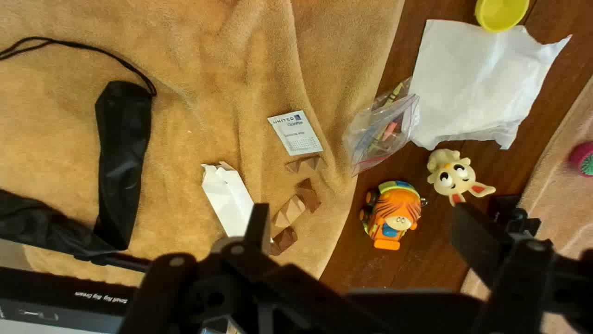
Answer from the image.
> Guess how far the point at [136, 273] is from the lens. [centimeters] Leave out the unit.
73.6
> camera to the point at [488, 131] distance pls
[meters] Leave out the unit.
0.545
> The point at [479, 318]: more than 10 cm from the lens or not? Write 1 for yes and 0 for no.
0
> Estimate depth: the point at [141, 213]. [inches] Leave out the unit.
24.4
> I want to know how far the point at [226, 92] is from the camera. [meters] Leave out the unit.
0.484
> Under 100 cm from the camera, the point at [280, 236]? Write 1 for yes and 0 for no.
1
